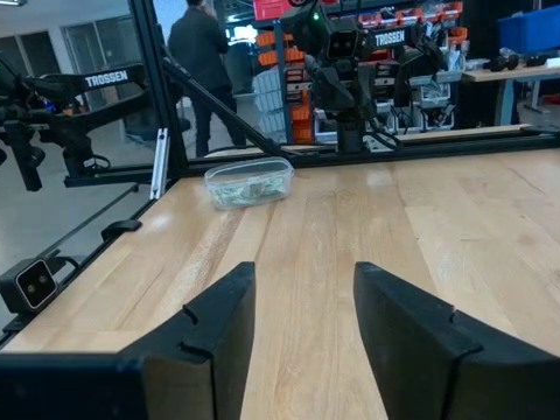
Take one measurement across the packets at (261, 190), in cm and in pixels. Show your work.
Physical size ≈ 12.4 cm
Endpoints: (214, 200), (288, 185)
Size in the image = √((288 - 214)² + (200 - 185)²) = 76 px
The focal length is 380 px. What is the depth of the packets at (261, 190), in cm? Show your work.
Depth = focal length × physical size / size in the image = 380 × 12.4 / 76 = 62.0 cm
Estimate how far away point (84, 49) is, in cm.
472.5
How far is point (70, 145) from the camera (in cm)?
81.9
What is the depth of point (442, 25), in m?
2.030
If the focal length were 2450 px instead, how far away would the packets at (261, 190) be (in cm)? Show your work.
Depth = focal length × physical size / size in the image = 2450 × 12.4 / 76 = 399.7 cm
